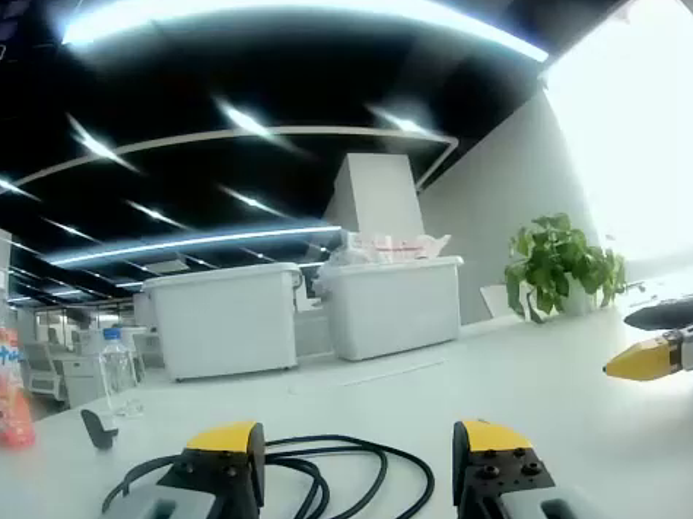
For this image, determine the depth of the white counter near (x=525, y=388).
1) 18 centimetres
2) 12 centimetres
3) 28 centimetres
4) 8 centimetres

3)

Checking: how far is the spot at pixel (x=520, y=473) from my camera right now?
1) 22 centimetres
2) 11 centimetres
3) 6 centimetres
4) 42 centimetres

3)

From this vantage point, how far off is the spot at pixel (x=493, y=102)?
1) 484 centimetres
2) 276 centimetres
3) 157 centimetres
4) 849 centimetres

2)

The spot at pixel (x=321, y=19) and the spot at pixel (x=352, y=169): which is further from the camera?
1) the spot at pixel (x=352, y=169)
2) the spot at pixel (x=321, y=19)

1)

What's the depth to the spot at pixel (x=382, y=232)?
1) 318 centimetres
2) 153 centimetres
3) 74 centimetres
4) 660 centimetres

1)

